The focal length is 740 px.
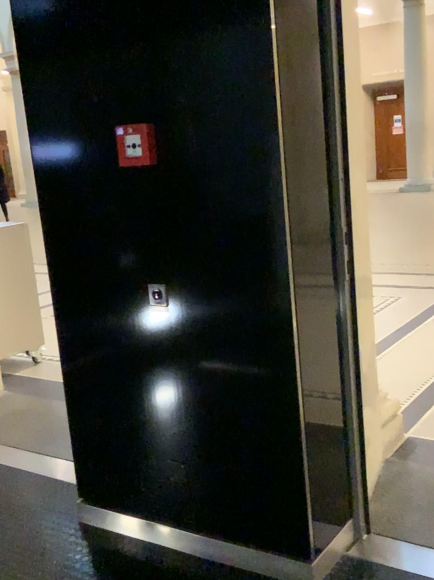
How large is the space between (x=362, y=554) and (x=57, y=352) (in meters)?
1.35

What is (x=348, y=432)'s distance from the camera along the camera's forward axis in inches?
101

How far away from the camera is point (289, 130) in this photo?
2.22 metres

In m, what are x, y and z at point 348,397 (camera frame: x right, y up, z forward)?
(0.46, -0.37, 2.55)

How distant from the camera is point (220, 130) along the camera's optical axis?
2222 mm

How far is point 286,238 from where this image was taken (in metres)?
2.22

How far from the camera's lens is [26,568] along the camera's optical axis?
8.95ft

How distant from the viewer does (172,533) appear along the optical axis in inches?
108

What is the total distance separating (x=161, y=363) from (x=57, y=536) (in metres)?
0.91

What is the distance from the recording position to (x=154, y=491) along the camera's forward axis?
274cm

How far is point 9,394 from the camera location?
458cm

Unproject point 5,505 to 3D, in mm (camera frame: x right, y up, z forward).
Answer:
(-917, -933, 3239)

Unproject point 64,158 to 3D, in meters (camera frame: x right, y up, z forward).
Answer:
(-0.54, 0.47, 2.61)

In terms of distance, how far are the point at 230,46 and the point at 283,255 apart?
24.7 inches

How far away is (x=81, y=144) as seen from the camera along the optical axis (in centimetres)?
255
